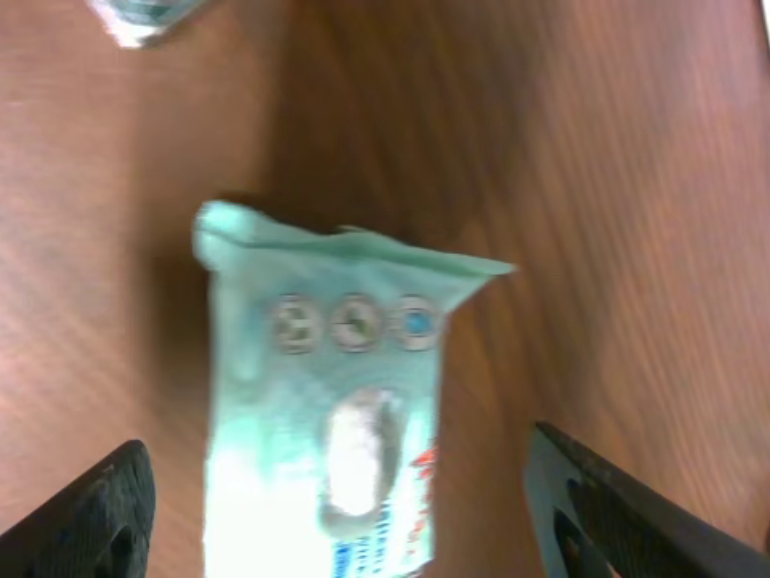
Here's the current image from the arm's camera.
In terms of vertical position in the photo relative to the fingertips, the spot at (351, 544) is further down.
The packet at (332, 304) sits 46 mm from the gripper's fingertips.
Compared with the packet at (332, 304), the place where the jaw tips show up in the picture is lower.
